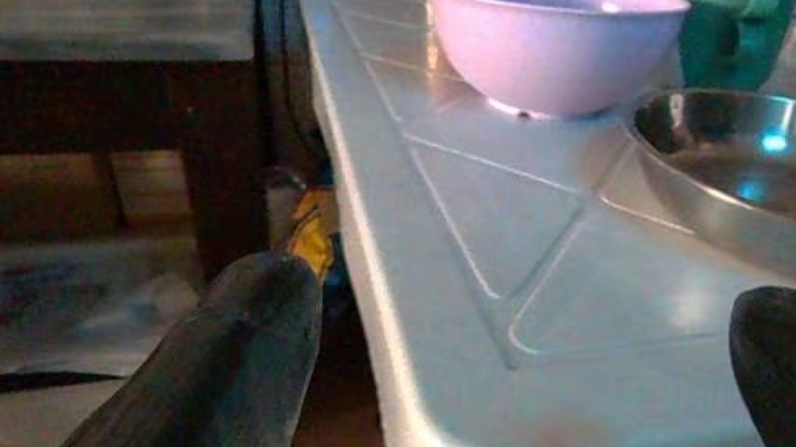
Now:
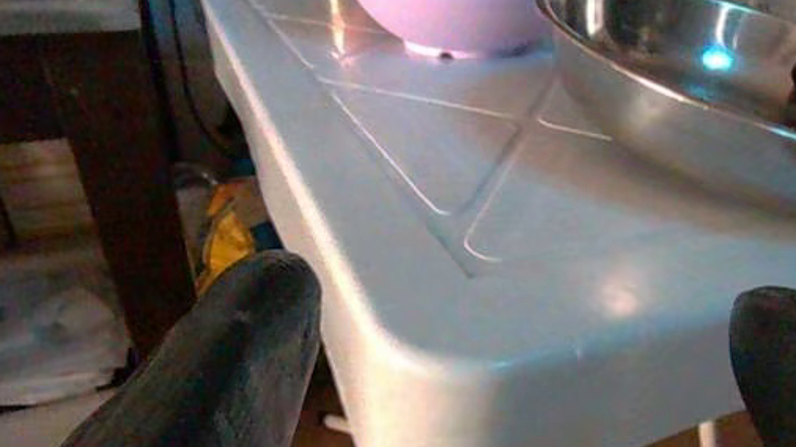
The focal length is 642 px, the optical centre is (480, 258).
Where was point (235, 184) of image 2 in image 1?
[321, 192]
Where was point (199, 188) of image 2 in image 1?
[289, 189]
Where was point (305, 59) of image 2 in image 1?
[394, 109]
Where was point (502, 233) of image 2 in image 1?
[545, 324]
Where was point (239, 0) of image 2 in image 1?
[342, 36]
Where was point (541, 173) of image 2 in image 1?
[594, 260]
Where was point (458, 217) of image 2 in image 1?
[508, 302]
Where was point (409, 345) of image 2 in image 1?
[445, 433]
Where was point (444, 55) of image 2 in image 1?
[522, 114]
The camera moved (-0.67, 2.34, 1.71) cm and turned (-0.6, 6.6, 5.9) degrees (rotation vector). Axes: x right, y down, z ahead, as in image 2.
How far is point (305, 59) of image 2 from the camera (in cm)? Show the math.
Match in image 1: (394, 109)
Lens distortion: small
Without the rotation = (394, 109) rotated by (0.6, -6.6, -5.9) degrees = (301, 112)
Parallax in y = 112 - 59 = 53 px
Pixels from centre = 112 - 258 = -146 px
Depth = (focal length × move down - pixels from centre × move ahead) / parallax = (642 × 2.34 - (-146) × 1.71) / 53 = (1502.28 - (-249.66)) / 53 = 1751.94 / 53 = 33.1 cm
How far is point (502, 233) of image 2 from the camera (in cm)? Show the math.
Match in image 1: (545, 324)
Lens distortion: small
Without the rotation = (545, 324) rotated by (0.6, -6.6, -5.9) degrees = (477, 314)
Parallax in y = 314 - 233 = 81 px
Pixels from centre = 314 - 258 = 56 px
Depth = (focal length × move down - pixels from centre × move ahead) / parallax = (642 × 2.34 - 56 × 1.71) / 81 = (1502.28 - 95.76) / 81 = 1406.52 / 81 = 17.4 cm
